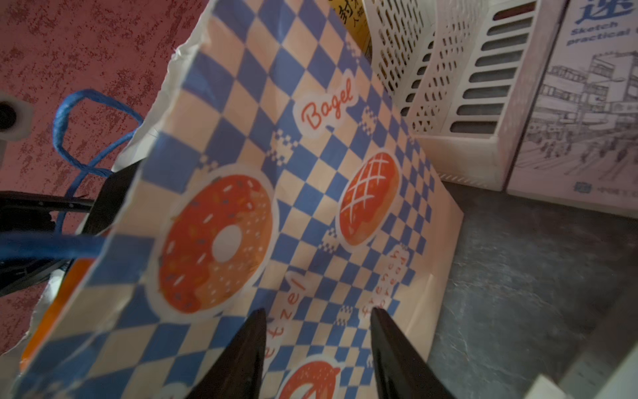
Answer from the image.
What distance is the bag at <293, 155> from the camera at (metres)? Leave out the unit.
=> 0.092
Is the distance from the camera to the spot at <118, 49> greater than the distance to the spot at <238, 230>?
=> yes
Which is closer: the spot at <454, 358>, the spot at <362, 82>?
=> spot at <362, 82>
depth check: the spot at <271, 169> vs the spot at <471, 131>, which is farther
=> spot at <471, 131>
In this picture, how far from the camera is the spot at <255, 214> (metres)? Leave out the unit.
=> 0.088
